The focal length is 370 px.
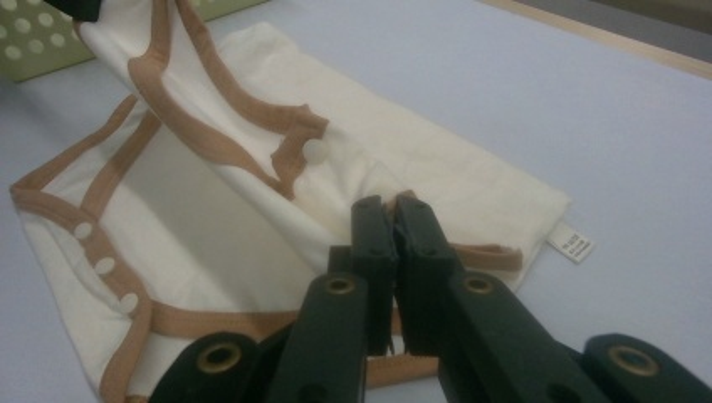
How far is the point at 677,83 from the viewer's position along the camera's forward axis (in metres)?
0.316

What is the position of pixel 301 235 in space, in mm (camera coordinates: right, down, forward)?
(-22, 14, 152)

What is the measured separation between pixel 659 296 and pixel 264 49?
32.6 cm

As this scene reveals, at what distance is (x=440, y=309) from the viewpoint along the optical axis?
77 millimetres

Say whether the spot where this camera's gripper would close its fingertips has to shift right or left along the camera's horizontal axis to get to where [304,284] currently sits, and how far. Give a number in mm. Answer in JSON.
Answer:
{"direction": "left", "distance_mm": 33}

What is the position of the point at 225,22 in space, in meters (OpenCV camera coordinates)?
(-0.129, -0.180, 0.361)

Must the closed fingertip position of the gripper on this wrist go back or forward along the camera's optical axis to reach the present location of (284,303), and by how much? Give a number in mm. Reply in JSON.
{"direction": "forward", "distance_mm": 57}

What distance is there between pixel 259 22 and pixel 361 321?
0.374 m

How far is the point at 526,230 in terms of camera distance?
20.3cm

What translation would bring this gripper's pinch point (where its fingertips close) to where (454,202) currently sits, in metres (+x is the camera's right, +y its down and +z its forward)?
(0.049, -0.009, 0.102)

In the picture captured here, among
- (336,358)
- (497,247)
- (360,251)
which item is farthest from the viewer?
(497,247)

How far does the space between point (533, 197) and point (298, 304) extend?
0.498 ft

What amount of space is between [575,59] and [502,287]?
13.91 inches

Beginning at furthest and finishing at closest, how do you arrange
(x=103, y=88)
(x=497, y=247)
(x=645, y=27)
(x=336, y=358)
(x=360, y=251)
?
(x=645, y=27) → (x=103, y=88) → (x=497, y=247) → (x=360, y=251) → (x=336, y=358)

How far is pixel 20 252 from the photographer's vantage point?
7.20 inches

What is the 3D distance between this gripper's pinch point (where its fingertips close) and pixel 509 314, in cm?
5.4

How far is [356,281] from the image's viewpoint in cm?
7.4

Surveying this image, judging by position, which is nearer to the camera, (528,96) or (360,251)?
(360,251)

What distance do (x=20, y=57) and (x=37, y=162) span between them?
0.110 metres

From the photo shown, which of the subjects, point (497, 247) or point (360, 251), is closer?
point (360, 251)

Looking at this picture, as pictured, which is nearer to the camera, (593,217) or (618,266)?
(618,266)

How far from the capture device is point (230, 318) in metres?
0.162

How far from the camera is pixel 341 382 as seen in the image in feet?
0.160

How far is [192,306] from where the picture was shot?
0.166 m

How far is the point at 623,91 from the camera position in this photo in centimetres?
30.3

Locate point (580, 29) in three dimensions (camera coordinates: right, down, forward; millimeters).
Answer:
(266, -206, 427)

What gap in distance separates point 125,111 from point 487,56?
305 millimetres
